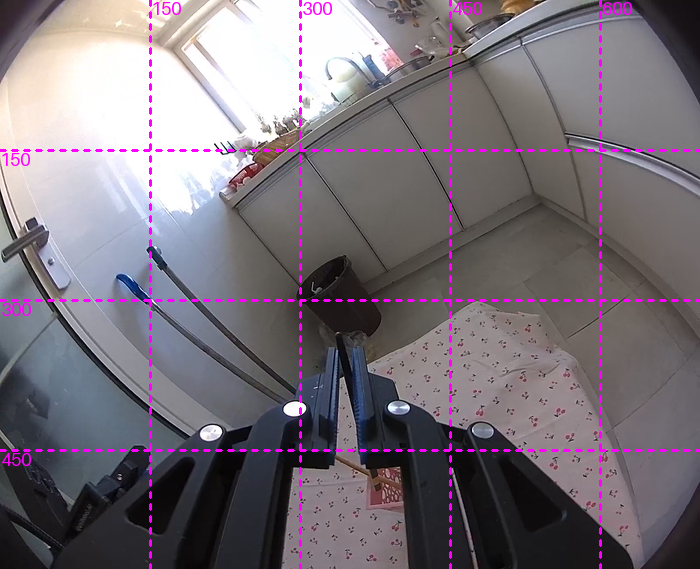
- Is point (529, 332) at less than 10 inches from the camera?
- No.
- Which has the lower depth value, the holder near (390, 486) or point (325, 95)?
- That would be the holder near (390, 486).
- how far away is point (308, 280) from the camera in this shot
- Approximately 45.8 inches.
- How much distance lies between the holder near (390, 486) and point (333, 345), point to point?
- Approximately 32.4 inches.
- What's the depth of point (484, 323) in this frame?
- About 18.2 inches from the camera.
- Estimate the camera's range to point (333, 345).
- I'd say 43.1 inches.
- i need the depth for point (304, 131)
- About 46.4 inches from the camera.
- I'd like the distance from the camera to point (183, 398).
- Its depth is about 17.7 inches.
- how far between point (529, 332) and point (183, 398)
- It comes to 27.4 inches.
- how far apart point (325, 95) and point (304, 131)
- Best guess: 15.5 inches.
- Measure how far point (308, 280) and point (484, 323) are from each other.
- It comes to 32.6 inches.
